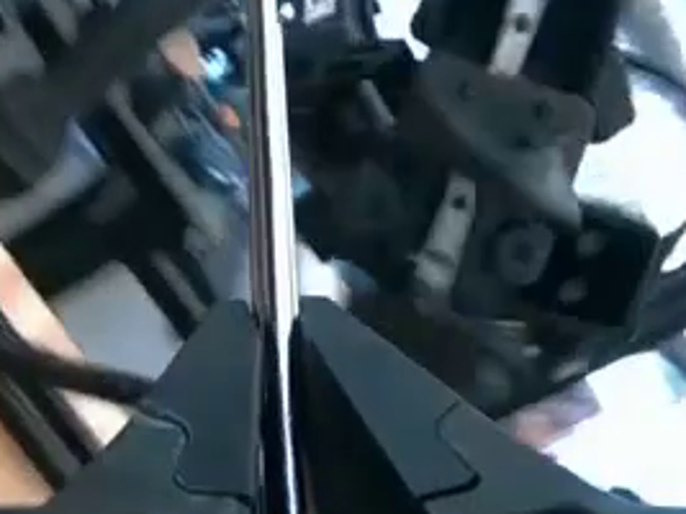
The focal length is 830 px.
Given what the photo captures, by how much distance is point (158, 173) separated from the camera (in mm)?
1150

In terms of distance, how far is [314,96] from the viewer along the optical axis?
382 millimetres

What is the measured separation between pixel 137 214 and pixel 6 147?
1.991ft

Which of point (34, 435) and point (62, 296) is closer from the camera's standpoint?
point (34, 435)

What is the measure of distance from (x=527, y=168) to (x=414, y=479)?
226mm

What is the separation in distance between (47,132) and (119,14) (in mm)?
101

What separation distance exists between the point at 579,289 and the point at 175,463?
0.272 m

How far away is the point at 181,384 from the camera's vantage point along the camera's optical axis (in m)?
0.078

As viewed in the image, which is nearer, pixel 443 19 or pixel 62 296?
pixel 443 19

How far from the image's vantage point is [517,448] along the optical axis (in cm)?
7.2

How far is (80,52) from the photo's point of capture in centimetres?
57.3

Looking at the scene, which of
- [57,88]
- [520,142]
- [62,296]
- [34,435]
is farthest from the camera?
[62,296]

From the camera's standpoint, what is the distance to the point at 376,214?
302 millimetres

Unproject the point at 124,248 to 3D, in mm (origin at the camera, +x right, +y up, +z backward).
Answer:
(-320, 13, -1188)

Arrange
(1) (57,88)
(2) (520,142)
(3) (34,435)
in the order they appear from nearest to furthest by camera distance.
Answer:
(2) (520,142)
(1) (57,88)
(3) (34,435)

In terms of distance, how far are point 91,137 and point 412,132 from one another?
3.091ft

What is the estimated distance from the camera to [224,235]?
55.66 inches

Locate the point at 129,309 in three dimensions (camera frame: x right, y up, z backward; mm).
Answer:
(-322, -80, -1228)

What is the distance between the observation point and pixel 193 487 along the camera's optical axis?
0.061m

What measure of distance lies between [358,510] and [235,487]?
0.051ft

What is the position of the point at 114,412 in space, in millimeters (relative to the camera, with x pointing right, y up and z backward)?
(-224, -152, -798)

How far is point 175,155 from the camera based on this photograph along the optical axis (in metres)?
1.201
